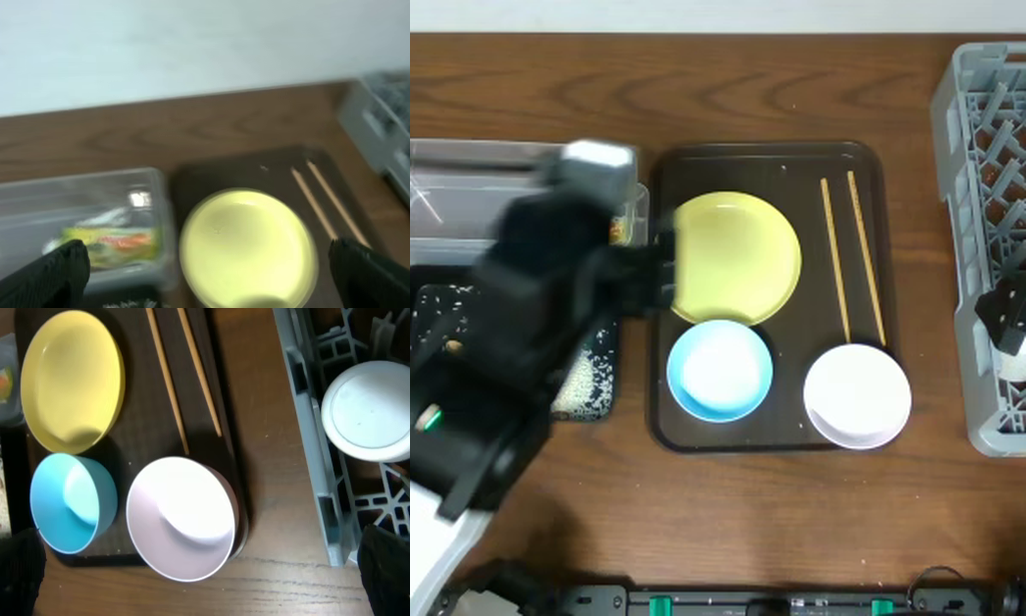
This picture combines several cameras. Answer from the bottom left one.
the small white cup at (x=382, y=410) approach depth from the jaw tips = 103 millimeters.
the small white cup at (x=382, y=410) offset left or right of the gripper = Right: 108 millimeters.
